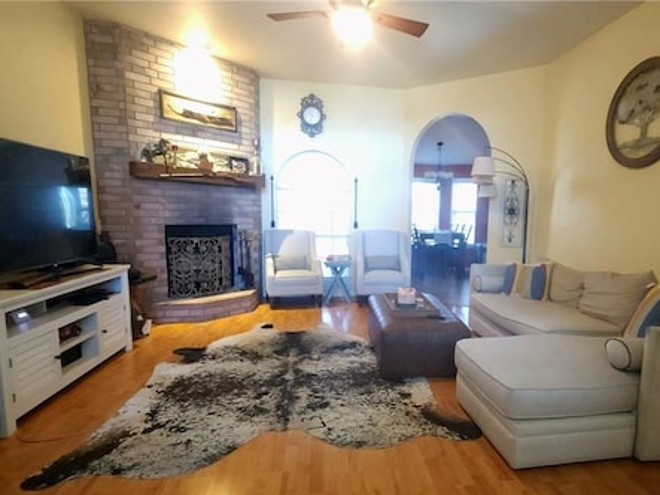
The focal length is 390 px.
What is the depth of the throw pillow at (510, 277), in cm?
390.0
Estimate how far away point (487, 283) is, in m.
3.918
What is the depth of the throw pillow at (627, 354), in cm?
189.8
